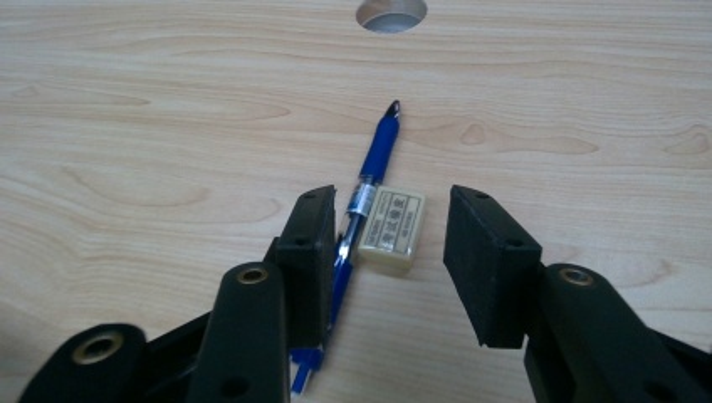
Query: Quick one: is the small cream eraser under 1.9 in wide?
A. Yes
B. No
Result: A
Query: From the small cream eraser at <392, 230>, how far is the blue pen at <308, 356>?
A. 2 in
B. 1 in
Result: A
